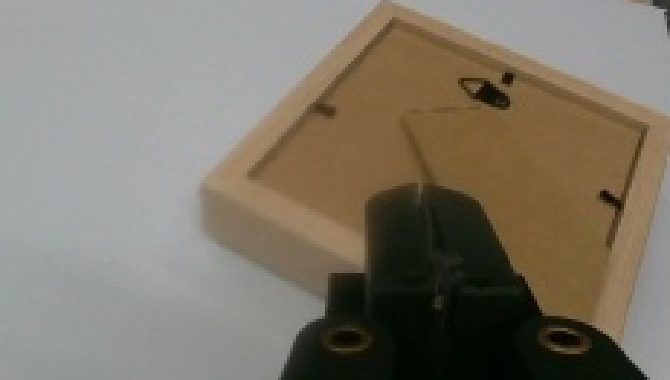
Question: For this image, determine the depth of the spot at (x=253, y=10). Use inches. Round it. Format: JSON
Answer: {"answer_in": 11}

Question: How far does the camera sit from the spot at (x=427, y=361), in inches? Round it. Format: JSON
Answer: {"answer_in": 3}

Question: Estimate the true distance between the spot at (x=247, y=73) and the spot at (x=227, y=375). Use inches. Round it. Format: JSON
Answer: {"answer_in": 5}

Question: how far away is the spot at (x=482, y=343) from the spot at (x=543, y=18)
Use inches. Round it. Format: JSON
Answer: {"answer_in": 11}

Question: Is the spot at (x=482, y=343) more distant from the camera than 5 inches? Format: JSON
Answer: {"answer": false}

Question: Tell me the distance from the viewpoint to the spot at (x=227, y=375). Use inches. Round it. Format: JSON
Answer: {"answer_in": 7}

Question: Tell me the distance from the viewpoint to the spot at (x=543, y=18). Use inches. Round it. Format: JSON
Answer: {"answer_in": 12}

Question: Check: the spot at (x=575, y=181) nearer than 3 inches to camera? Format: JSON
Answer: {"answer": false}

